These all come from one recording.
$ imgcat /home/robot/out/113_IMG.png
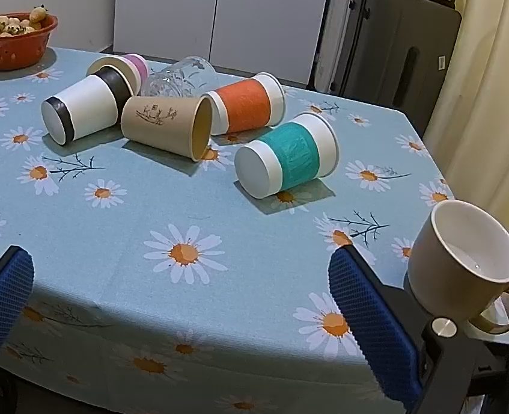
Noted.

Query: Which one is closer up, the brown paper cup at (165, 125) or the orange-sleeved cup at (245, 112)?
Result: the brown paper cup
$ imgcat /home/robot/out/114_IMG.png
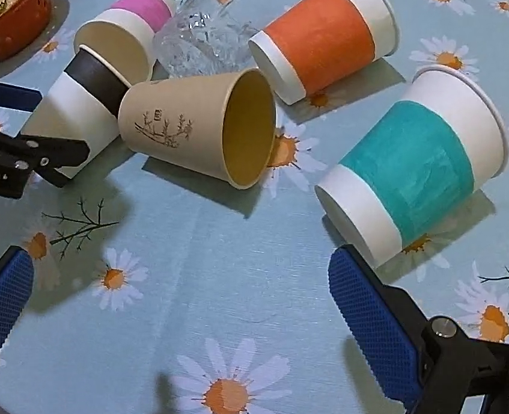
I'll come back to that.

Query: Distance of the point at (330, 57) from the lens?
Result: 22.1 cm
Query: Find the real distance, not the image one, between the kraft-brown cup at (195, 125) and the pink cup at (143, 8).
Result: 15.5 cm
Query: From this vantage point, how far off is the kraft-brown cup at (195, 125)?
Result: 19.3 cm
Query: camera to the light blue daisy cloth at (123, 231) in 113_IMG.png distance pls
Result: 29.8 cm
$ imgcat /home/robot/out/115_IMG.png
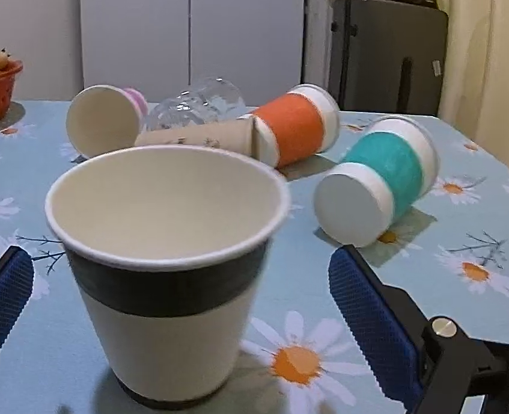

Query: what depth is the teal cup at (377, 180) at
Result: 22.3 cm
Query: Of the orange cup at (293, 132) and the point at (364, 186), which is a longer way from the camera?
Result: the orange cup at (293, 132)
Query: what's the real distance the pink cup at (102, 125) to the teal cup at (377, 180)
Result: 24.3 cm
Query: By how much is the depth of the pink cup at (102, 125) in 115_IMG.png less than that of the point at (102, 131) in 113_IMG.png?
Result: 9.3 cm
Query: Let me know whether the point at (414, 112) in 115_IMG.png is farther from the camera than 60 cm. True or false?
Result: true
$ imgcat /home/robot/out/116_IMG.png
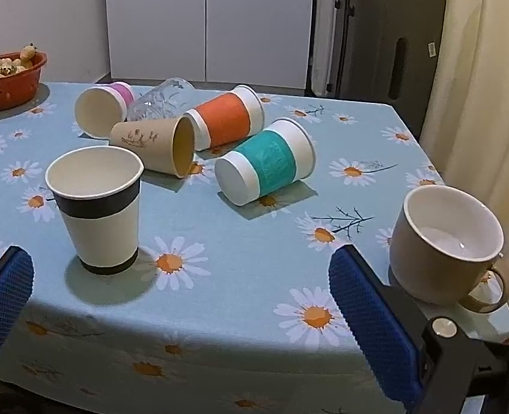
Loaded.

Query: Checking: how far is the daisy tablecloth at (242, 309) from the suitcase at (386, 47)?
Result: 116.3 cm
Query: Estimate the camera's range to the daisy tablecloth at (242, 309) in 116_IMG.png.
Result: 28.5 cm
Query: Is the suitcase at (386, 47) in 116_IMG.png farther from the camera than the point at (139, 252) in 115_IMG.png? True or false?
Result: true
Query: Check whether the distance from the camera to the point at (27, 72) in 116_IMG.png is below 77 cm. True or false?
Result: true
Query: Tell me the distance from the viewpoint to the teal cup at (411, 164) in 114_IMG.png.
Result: 15.7 cm
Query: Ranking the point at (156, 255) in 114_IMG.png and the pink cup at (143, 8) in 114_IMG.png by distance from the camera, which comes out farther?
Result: the pink cup at (143, 8) in 114_IMG.png
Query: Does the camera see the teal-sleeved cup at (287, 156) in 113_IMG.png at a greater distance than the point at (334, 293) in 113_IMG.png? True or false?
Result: true
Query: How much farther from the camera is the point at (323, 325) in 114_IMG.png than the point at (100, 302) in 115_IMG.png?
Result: 9.4 cm
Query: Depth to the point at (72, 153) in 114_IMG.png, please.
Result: 21.2 cm
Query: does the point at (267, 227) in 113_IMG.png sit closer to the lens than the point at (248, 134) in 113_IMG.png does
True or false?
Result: true
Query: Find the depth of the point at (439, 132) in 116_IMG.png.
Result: 123.0 cm
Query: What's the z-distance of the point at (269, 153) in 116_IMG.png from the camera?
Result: 37.1 cm
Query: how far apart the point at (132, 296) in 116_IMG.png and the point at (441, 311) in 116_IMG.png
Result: 26.2 cm
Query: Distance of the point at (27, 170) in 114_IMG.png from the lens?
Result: 16.2 cm
